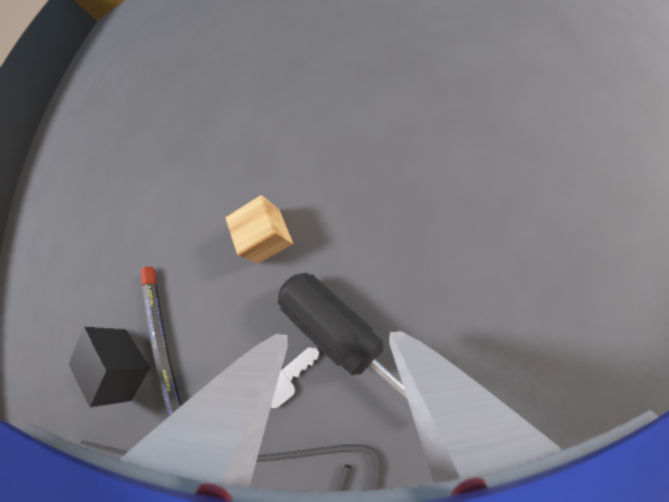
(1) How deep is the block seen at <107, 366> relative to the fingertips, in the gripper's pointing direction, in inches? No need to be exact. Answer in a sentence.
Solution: Projected onto the approach axis, the distance from the fingertips to the block seen at <107, 366> comes to 1 in.
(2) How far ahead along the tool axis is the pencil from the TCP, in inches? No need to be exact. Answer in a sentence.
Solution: Only counting the approach direction, the pencil is forward of the fingertip plane by 2 in.
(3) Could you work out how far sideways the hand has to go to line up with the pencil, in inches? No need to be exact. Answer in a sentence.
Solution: For the fingers to line up with the pencil, the hand should shift 4 in left.
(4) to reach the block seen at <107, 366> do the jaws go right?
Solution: No.
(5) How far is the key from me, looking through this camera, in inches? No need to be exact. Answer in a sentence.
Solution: The key has a depth from the camera of 6 in.
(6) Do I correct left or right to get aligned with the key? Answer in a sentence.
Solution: To center on the key, the arm must translate left.
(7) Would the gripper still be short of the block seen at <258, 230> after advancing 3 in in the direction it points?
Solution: No.
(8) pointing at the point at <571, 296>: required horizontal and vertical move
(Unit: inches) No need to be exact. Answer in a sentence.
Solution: The horizontal and vertical correction to target the point at <571, 296> is 5 in right and 0 in up.
